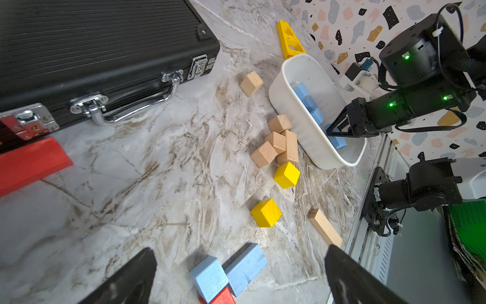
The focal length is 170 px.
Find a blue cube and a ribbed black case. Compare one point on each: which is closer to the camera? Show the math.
Blue cube: at (247, 266), depth ≈ 22.8 cm
Ribbed black case: at (76, 49), depth ≈ 16.9 cm
Depths: 16.9 < 22.8
Answer: ribbed black case
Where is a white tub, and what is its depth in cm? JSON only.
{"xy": [301, 68], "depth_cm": 41.3}
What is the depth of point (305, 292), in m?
0.27
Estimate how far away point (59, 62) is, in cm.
15.8
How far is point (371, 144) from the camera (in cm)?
56.3
